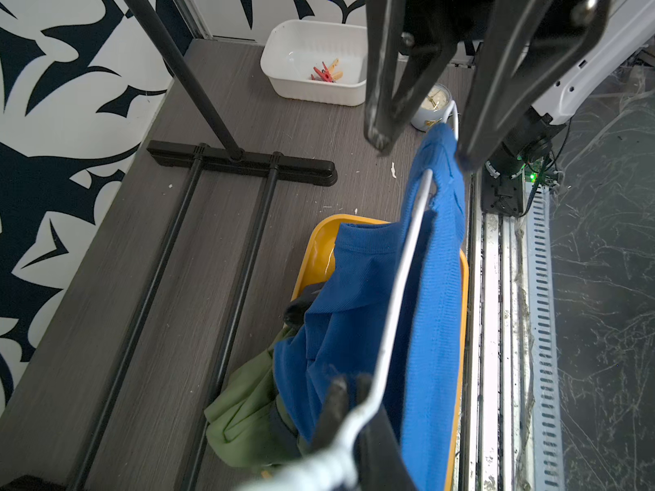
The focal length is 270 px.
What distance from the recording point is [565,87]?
1.087 ft

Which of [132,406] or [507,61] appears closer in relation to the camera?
[507,61]

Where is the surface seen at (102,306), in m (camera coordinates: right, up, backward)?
(-0.394, -0.100, -0.520)

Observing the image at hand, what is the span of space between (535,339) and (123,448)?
0.648 m

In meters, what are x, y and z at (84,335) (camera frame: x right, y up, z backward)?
(-0.412, -0.143, -0.508)

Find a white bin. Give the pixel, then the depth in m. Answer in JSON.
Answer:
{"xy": [287, 80], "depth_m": 0.565}

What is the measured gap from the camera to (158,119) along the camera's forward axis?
0.648m

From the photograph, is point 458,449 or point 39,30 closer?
point 458,449

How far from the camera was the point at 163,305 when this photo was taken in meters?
0.507

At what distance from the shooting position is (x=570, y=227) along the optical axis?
1.503 ft

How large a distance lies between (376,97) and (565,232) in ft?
1.757

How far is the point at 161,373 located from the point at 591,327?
2.264ft

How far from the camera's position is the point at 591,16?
0.091 meters

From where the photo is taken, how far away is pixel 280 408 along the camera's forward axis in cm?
32.5

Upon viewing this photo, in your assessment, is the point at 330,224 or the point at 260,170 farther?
the point at 260,170

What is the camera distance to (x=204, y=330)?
48.5 cm

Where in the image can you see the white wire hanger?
(398, 298)

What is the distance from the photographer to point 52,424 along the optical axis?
469 millimetres

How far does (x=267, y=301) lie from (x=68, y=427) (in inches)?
13.53
